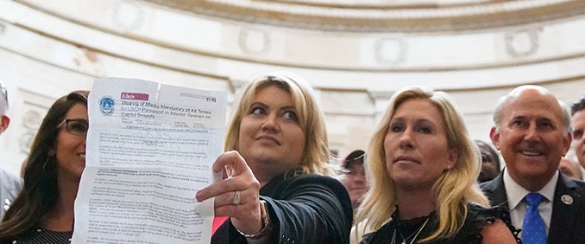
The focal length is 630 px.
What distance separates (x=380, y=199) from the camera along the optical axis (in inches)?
109

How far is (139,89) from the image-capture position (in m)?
2.04

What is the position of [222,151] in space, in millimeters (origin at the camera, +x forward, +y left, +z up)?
(2017, 225, -96)

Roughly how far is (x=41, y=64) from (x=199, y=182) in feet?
34.4

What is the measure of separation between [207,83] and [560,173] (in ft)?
32.9

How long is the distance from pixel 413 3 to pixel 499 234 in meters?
12.1

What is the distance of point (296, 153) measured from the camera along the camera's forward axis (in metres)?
2.55

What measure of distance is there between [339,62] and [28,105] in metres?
6.28

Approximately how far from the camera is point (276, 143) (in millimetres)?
2517

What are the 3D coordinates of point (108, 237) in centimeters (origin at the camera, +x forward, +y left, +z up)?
(197, 58, -36)

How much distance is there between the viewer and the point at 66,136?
9.66ft

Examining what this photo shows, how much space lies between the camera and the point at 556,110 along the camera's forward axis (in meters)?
3.39

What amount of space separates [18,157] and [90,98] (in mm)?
9716

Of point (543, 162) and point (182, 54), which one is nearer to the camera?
point (543, 162)

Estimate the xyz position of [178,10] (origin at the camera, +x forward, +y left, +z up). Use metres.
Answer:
(13.27, 2.39, 2.32)

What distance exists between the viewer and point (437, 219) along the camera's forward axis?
2.49 metres

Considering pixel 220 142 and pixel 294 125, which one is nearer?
pixel 220 142

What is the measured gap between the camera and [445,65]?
1334cm

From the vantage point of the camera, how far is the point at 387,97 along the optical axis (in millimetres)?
13147

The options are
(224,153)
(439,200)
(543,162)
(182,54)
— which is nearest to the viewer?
(224,153)

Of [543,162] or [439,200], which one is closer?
[439,200]

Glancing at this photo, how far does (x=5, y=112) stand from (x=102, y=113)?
4.08 m

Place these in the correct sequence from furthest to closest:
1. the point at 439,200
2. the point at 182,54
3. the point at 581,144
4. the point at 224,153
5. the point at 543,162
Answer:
the point at 182,54 > the point at 581,144 > the point at 543,162 > the point at 439,200 > the point at 224,153
